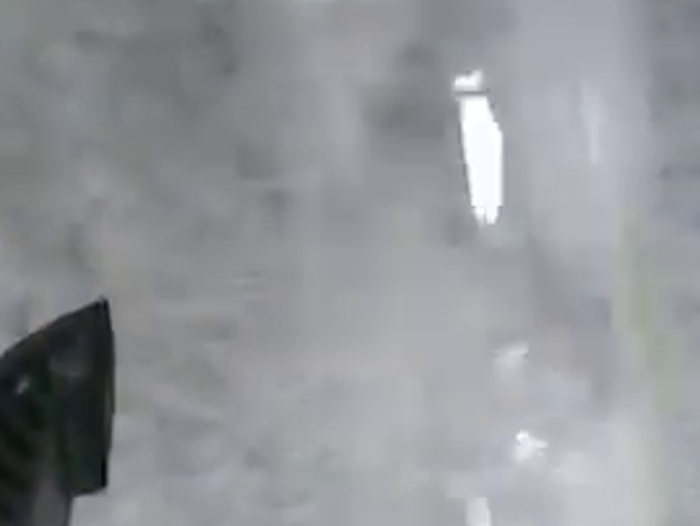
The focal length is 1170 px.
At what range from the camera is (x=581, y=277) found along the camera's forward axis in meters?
0.17

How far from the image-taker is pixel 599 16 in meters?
0.15

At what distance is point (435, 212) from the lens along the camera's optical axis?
0.16 metres

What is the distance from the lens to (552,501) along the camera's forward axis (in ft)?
0.59

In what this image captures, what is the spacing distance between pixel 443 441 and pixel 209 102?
6.1 cm

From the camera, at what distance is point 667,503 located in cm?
18.4

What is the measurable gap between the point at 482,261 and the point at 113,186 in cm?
5.1

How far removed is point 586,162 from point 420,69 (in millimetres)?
27

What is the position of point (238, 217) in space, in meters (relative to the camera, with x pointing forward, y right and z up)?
(0.155, -0.015, 0.006)

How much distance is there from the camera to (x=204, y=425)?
0.547ft

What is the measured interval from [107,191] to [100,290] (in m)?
0.01

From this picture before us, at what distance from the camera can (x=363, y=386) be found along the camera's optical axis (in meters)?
0.17

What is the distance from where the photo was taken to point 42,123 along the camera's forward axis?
146 millimetres

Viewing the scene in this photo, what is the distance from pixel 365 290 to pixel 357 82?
0.03 m

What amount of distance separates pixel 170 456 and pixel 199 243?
0.03 meters

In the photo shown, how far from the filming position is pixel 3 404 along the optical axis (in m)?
0.11

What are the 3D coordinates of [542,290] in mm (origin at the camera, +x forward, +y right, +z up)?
(166, 27, -4)

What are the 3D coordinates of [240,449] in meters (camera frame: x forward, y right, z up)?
(0.169, -0.016, -0.026)
